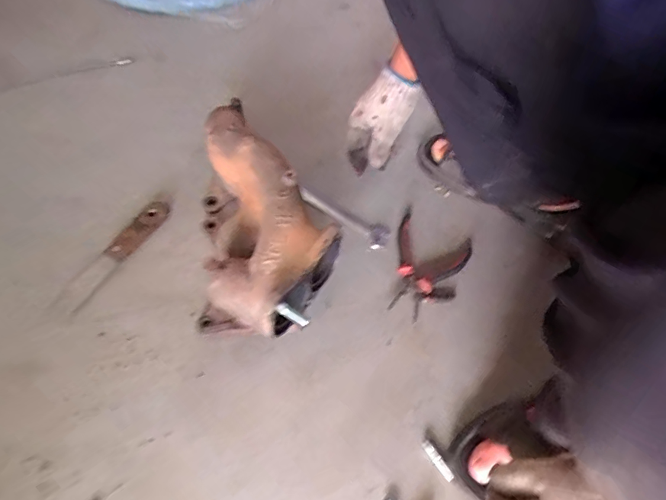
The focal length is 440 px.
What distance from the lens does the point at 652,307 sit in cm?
13.0

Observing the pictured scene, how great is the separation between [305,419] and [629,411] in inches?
16.14

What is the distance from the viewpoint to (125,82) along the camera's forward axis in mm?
813

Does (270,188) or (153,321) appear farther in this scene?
(153,321)

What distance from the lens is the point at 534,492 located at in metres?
0.350

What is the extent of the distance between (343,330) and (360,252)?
0.390 ft

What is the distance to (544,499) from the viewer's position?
1.102 ft

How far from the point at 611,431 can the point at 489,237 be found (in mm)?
524

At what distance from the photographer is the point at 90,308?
21.55 inches

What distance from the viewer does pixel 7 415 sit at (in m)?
0.482

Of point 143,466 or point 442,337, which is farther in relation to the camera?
point 442,337

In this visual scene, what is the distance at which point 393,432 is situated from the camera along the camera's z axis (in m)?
0.497

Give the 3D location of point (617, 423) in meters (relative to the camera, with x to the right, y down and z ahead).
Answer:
(0.087, 0.053, 0.134)

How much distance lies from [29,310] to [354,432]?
0.419 m

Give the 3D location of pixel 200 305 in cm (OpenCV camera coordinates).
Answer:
(-16.9, 7.1, 56.0)

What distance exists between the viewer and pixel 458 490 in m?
0.471

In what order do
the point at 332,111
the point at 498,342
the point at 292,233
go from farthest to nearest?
1. the point at 332,111
2. the point at 498,342
3. the point at 292,233

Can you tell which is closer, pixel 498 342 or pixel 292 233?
pixel 292 233

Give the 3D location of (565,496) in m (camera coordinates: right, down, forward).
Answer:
(0.172, 0.183, 0.325)

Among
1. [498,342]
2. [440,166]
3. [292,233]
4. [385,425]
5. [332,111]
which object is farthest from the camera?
[332,111]

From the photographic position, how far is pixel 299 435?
48.8 centimetres

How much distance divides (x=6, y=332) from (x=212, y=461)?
294 millimetres

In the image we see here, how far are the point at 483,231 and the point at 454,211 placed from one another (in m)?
0.052
